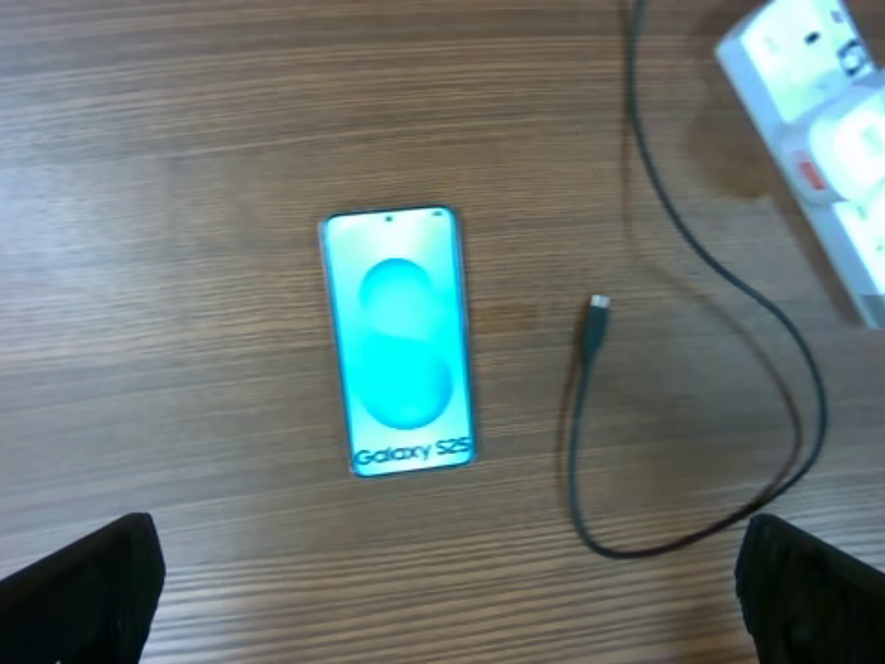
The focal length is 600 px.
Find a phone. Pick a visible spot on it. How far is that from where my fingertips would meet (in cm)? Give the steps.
Where the fingertips would meet: at (450, 545), depth ≈ 9.5 cm
Phone: at (391, 248), depth ≈ 31.8 cm
Forward = object depth - fingertip depth = 31.8 - 9.5 = 22.3 cm
Right of the fingertips ≈ -3.3 cm
Down from the fingertips ≈ -7.9 cm
Distance = sqrt(forward^2 + right^2 + down^2) = sqrt(22.3^2 + (-3.3)^2 + (-7.9)^2) = 23.9 cm
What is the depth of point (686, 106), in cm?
33.9
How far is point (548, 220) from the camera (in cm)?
33.7
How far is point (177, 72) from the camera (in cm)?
29.7
